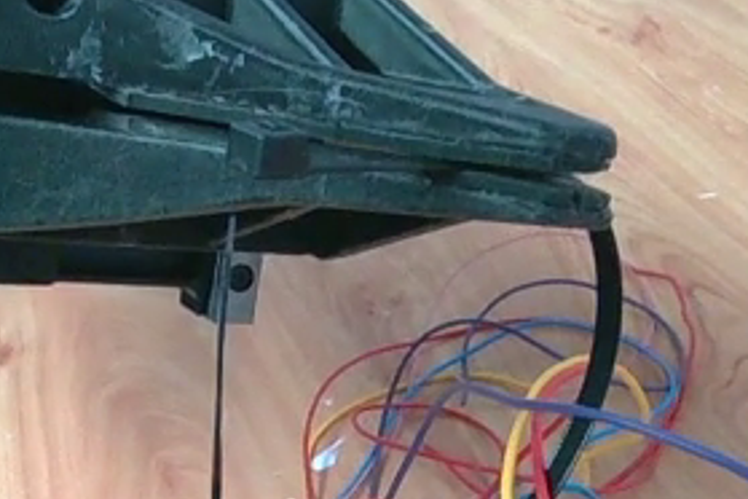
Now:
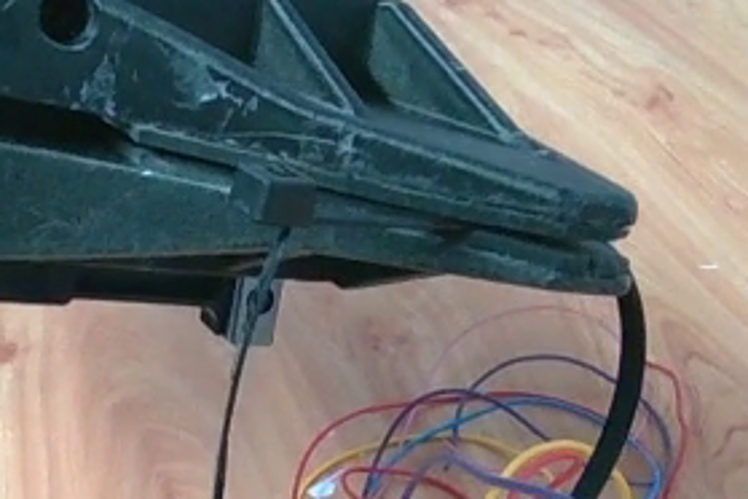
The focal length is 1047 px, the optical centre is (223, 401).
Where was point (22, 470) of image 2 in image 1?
[23, 470]
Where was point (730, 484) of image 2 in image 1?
[742, 414]
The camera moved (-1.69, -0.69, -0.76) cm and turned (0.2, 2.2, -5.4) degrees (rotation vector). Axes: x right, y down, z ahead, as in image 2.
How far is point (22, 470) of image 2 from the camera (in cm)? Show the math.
Same point in image 1: (23, 470)
Lens distortion: small
Corrected for the turn = (23, 470) rotated by (-0.2, -2.2, 5.4) degrees = (-25, 453)
Parallax in x = -25 - 22 = -47 px
Pixels from centre = -25 - 223 = -248 px
Depth = (focal length * move right - pixels from centre * move ahead) / parallax = (1047 * (-1.69) - (-248) * (-0.76)) / (-47) = (-1769.43 - 188.48) / (-47) = -1957.91 / (-47) = 41.7 cm
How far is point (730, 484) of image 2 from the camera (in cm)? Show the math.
Same point in image 1: (742, 414)
Lens distortion: small
Corrected for the turn = (742, 414) rotated by (-0.2, -2.2, 5.4) degrees = (689, 463)
Parallax in x = 689 - 730 = -41 px
Pixels from centre = 689 - 223 = 466 px
Depth = (focal length * move right - pixels from centre * move ahead) / parallax = (1047 * (-1.69) - 466 * (-0.76)) / (-41) = (-1769.43 - (-354.16)) / (-41) = -1415.27 / (-41) = 34.5 cm
